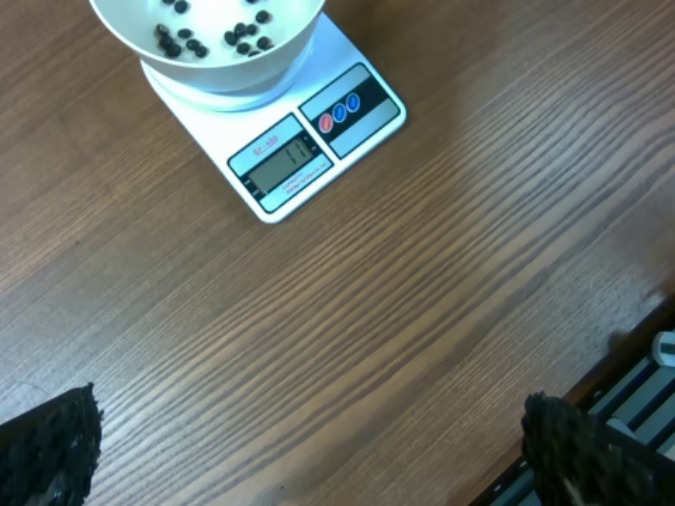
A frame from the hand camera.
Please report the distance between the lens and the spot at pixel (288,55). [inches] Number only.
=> 12.1
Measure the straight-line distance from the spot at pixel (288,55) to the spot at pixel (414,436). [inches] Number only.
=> 11.5
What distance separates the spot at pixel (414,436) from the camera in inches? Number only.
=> 13.8
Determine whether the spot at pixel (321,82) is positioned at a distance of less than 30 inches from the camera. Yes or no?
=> yes
